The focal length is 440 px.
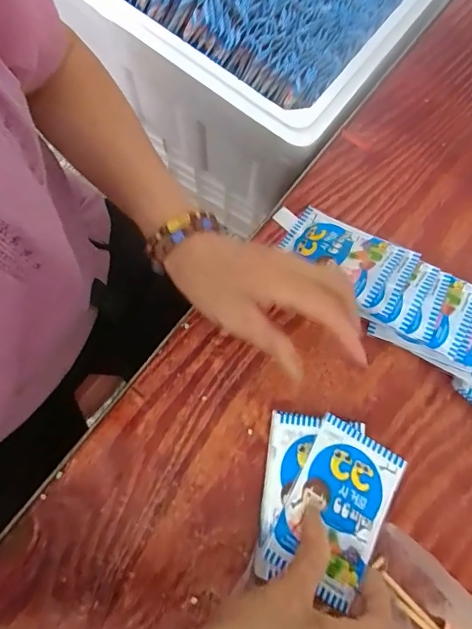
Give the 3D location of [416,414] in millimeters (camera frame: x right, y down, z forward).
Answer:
(153, 75, 398)

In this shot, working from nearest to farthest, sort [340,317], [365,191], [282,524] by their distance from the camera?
[340,317] < [282,524] < [365,191]

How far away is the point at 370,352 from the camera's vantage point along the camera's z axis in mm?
406

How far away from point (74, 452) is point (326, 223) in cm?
28.3

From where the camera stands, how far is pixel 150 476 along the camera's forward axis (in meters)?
0.394

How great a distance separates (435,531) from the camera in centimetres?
38.9

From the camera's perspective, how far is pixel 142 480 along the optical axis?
1.290 feet

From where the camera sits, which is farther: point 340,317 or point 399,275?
point 399,275

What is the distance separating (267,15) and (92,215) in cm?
31.6

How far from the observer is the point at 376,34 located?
1.493ft

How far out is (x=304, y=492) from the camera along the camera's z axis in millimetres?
369

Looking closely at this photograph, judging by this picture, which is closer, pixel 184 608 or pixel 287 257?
pixel 287 257

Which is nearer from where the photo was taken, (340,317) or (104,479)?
(340,317)

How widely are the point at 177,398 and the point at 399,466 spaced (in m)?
0.179

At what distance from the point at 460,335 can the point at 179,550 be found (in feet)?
0.886

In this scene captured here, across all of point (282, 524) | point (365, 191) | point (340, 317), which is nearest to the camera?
point (340, 317)

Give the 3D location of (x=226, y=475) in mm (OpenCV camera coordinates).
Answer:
(-5, 114, 396)

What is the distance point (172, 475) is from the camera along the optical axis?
39.6 cm

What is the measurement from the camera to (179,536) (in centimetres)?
39.0

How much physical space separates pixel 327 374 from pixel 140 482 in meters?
0.169

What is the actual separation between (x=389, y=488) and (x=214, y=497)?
0.133 m

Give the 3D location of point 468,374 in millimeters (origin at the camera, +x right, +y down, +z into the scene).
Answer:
(191, 41, 376)

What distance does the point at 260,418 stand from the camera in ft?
1.315
